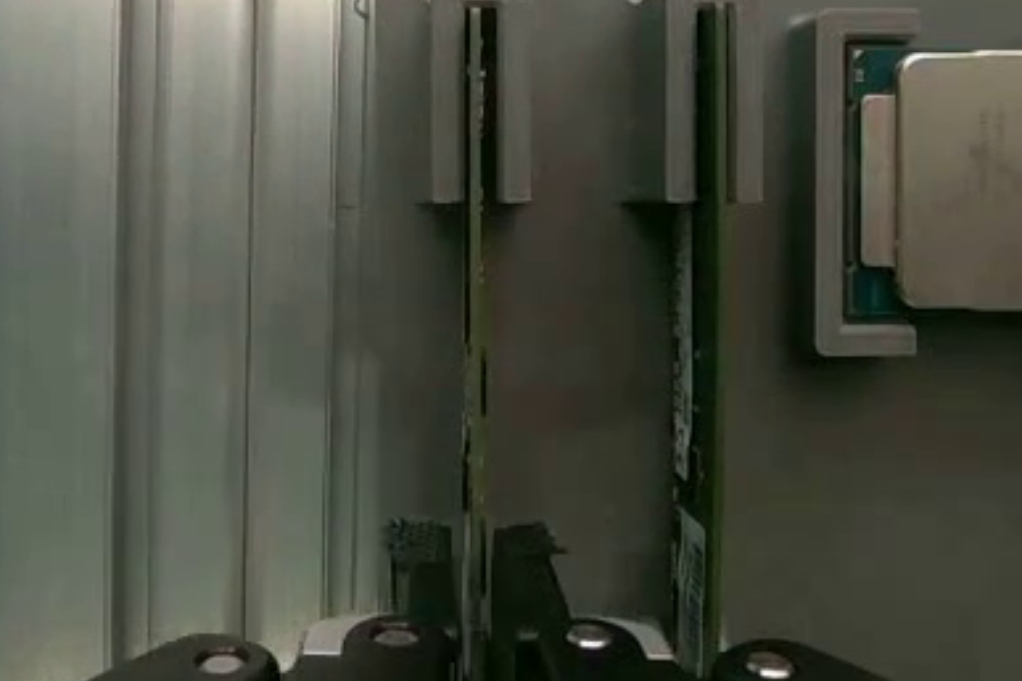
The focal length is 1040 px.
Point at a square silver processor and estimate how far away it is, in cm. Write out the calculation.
Position in the image: (1007, 138)
Edges: (1008, 54), (1008, 310)
Size in pixels = 310 - 54 = 256 px
Physical size ~ 4.2 cm
Depth = focal length * physical size / size in pixels = 1040 * 4.2 / 256 = 17.1 cm
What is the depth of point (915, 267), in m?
0.172
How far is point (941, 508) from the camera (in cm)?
18.6
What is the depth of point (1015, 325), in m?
0.186
